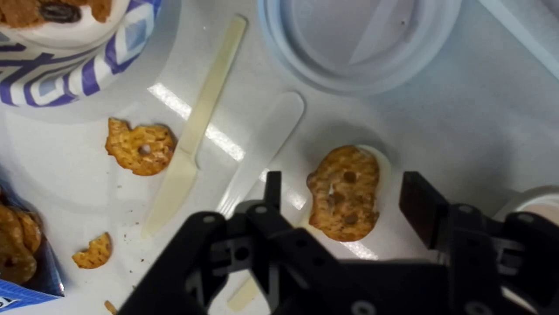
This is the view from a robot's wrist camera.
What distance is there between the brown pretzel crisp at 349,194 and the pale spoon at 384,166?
Approximately 2.5 centimeters.
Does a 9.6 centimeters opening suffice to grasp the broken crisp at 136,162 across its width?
Yes
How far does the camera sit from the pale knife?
Somewhere near 18.7 centimeters.
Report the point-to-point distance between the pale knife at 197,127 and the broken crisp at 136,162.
Best guess: 4.3 centimeters.
